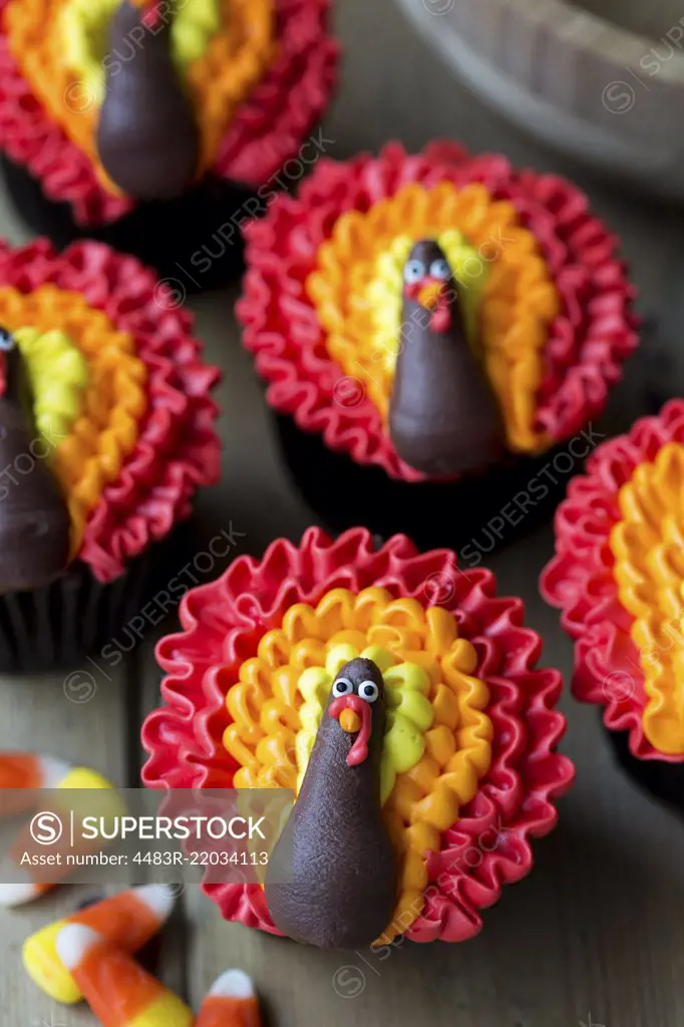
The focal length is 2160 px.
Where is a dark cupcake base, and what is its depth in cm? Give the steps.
Location: (428, 504)
Endpoints: (296, 482), (555, 507)
Apparent size = sqrt((555 - 296)^2 + (507 - 482)^2) = 260 px
Physical size: about 4.8 cm
Depth = focal length * physical size / apparent size = 2160 * 4.8 / 260 = 39.9 cm
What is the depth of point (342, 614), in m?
0.347
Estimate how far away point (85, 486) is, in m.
0.359
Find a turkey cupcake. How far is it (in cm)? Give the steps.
Location: (365, 734)
Endpoints: (239, 559), (490, 904)
Apparent size = sqrt((490 - 239)^2 + (904 - 559)^2) = 427 px
Physical size: about 6.7 cm
Depth = focal length * physical size / apparent size = 2160 * 6.7 / 427 = 33.9 cm
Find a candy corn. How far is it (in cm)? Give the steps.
Location: (109, 924)
Endpoints: (29, 976), (167, 894)
Apparent size = sqrt((167 - 29)^2 + (976 - 894)^2) = 161 px
Physical size: about 2.7 cm
Depth = focal length * physical size / apparent size = 2160 * 2.7 / 161 = 36.2 cm
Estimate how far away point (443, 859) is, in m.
0.333
